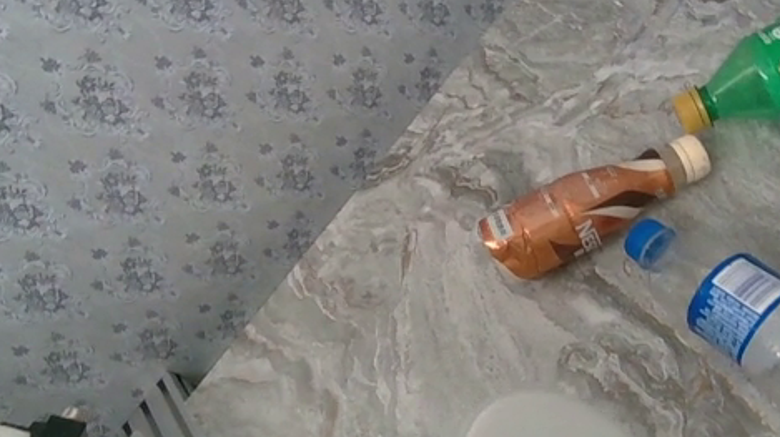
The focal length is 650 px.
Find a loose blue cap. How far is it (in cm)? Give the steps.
Location: (649, 241)
Endpoints: (634, 260), (661, 222)
Size in pixels = sqrt((661 - 634)^2 + (260 - 222)^2) = 47 px
Real size ≈ 3.0 cm
Distance = focal length * real size / size in pixels = 650 * 3.0 / 47 = 41.5 cm
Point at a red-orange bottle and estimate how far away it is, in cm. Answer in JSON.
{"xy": [582, 208], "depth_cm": 44.6}
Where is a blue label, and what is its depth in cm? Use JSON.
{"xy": [757, 316], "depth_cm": 34.7}
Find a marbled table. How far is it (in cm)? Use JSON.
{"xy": [433, 349], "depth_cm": 52.6}
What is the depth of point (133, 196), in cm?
59.5
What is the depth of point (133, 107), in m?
0.560
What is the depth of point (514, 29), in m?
0.647
